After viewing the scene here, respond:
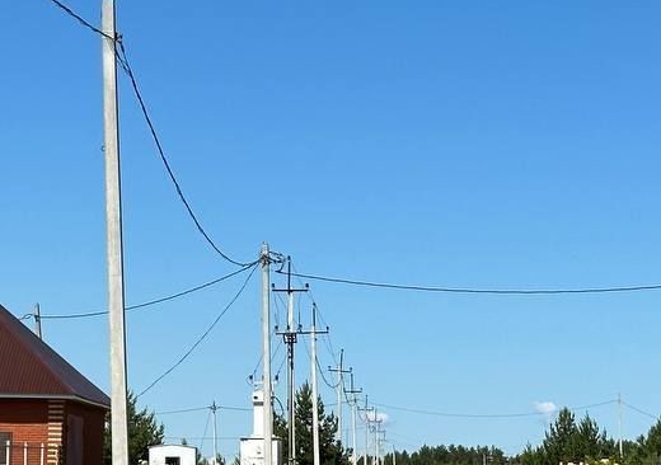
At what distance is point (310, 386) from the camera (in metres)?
73.6

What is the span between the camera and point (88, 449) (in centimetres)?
4354

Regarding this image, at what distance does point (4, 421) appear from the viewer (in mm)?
37217

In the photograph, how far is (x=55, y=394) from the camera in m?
36.9

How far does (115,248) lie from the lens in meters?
22.4

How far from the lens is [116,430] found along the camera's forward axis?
21.8 metres

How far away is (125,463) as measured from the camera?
2162 cm

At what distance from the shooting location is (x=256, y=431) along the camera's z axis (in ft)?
236

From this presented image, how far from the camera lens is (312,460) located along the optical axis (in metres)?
76.4
